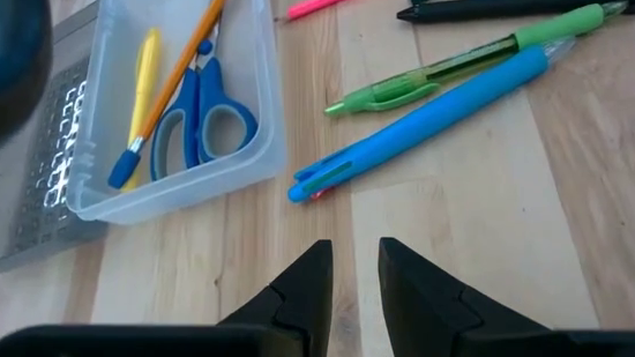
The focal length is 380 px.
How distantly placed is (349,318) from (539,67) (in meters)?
0.139

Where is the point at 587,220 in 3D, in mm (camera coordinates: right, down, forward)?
(104, 16, 140)

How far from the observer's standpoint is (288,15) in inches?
10.17

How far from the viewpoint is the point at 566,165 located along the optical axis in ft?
0.495

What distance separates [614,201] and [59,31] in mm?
426

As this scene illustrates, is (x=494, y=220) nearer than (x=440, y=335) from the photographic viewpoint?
No

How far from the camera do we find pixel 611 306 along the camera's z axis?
127 mm

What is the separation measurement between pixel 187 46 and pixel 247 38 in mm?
43

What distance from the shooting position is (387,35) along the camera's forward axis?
21.7 cm

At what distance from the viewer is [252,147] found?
176 mm

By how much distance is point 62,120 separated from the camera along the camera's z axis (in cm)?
32.7

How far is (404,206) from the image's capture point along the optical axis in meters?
0.173

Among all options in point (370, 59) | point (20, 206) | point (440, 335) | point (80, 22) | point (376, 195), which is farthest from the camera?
point (80, 22)

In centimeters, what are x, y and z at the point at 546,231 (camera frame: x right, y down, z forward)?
(9.1, 2.1, 14.4)

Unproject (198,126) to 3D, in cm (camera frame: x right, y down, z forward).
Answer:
(-7.5, -3.3, 23.8)

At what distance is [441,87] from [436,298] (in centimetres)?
14.3

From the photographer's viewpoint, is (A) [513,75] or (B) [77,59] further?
(B) [77,59]

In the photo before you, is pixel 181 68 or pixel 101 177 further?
pixel 181 68

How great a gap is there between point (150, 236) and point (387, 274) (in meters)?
0.189

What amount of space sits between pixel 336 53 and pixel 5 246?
0.288 m

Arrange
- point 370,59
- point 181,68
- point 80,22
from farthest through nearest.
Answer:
point 80,22
point 181,68
point 370,59

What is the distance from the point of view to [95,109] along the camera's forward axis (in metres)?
0.251

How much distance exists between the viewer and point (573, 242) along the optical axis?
0.139 m
